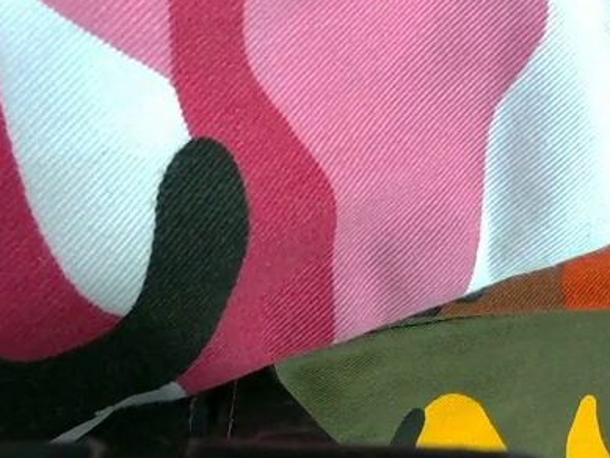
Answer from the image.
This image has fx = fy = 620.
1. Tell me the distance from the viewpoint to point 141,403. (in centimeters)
8.5
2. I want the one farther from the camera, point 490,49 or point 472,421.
point 472,421
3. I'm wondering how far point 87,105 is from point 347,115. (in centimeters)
3.7
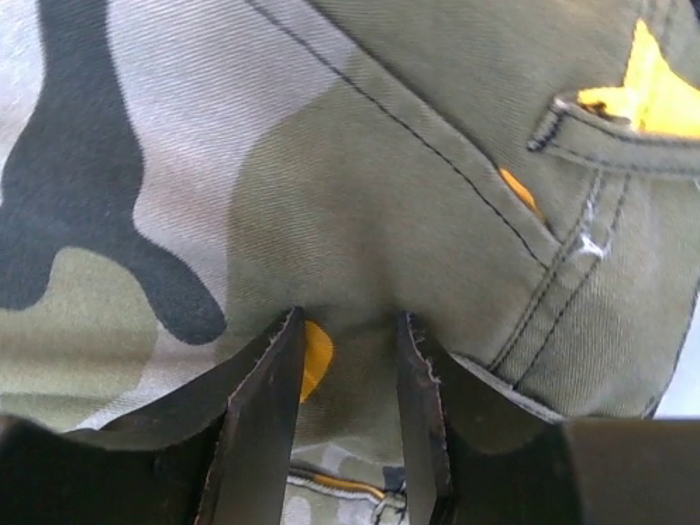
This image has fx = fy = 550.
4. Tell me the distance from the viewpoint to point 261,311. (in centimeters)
14.7
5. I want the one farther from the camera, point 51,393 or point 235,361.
point 51,393
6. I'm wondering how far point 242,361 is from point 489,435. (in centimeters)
5.3
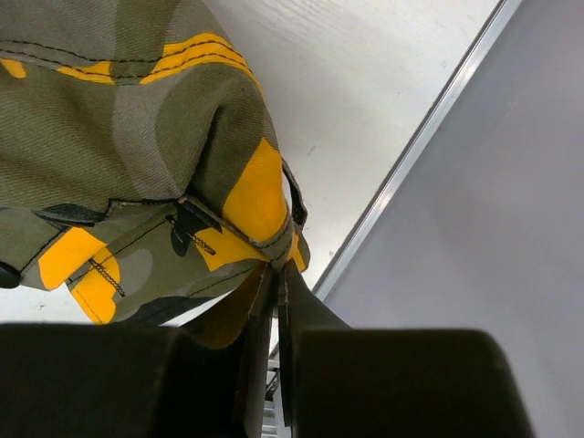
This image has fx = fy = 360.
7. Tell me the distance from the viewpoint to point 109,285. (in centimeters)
17.7
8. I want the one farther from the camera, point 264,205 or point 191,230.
point 191,230
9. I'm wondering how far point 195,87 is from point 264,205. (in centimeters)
4.3
